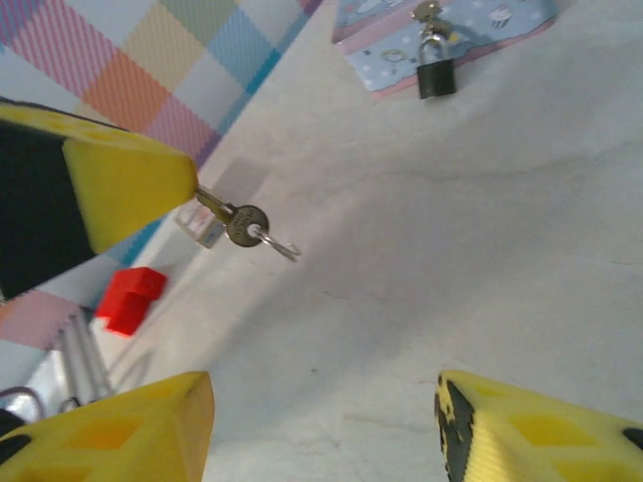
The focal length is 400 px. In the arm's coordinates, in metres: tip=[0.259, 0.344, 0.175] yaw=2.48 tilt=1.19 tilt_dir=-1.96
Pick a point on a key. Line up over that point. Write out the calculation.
Key: pixel (244, 224)
Where the gripper would land: (502, 466)
Gap right in the image ~ -0.033 m
Gap up in the image ~ 0.065 m
Image right, in the arm's axes = (cos(yaw), sin(yaw)) = (cos(2.48), sin(2.48)) = (-0.789, 0.614)
Image up, in the arm's axes = (-sin(yaw), cos(yaw)) = (-0.614, -0.789)
Move = gap right * image right + gap up * image up = -0.033 * (-0.789, 0.614) + 0.065 * (-0.614, -0.789) = (-0.014, -0.072) m
Target = tip + move = (0.259, 0.344) + (-0.014, -0.072) = (0.245, 0.272) m
Distance to move = sqrt((-0.014)**2 + (-0.072)**2) = 0.073 m
Lined up before the move (within 0.02 m)? 0.073 >= 0.02, so no
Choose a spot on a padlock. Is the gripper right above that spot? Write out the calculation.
Padlock: pixel (435, 75)
Where the gripper would land: (502, 466)
Gap right in the image ~ 0.032 m (measured parallel to the ground, though from here the point appears left of the landing spot)
Gap up in the image ~ 0.289 m
Image right, in the arm's axes = (cos(yaw), sin(yaw)) = (cos(2.48), sin(2.48)) = (-0.789, 0.614)
Image up, in the arm's axes = (-sin(yaw), cos(yaw)) = (-0.614, -0.789)
Move = gap right * image right + gap up * image up = 0.032 * (-0.789, 0.614) + 0.289 * (-0.614, -0.789) = (-0.203, -0.208) m
Target = tip + move = (0.259, 0.344) + (-0.203, -0.208) = (0.056, 0.136) m
Distance to move = sqrt((-0.203)**2 + (-0.208)**2) = 0.291 m
Lined up (within 0.02 m)? 0.291 >= 0.02, so no
